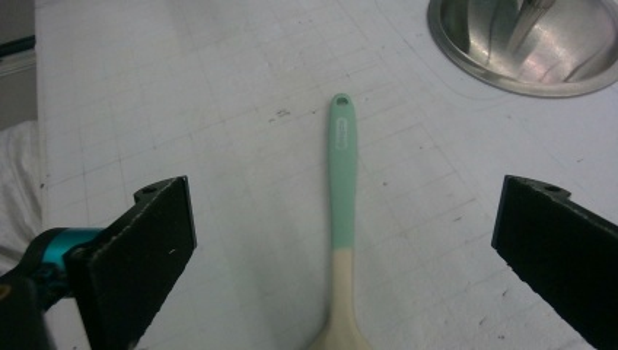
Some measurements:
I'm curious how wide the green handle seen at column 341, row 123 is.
16 millimeters.
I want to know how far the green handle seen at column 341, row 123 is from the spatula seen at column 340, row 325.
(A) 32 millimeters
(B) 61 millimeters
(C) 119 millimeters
(C) 119 millimeters
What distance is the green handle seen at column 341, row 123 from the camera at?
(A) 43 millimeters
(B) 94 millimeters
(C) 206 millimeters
(C) 206 millimeters
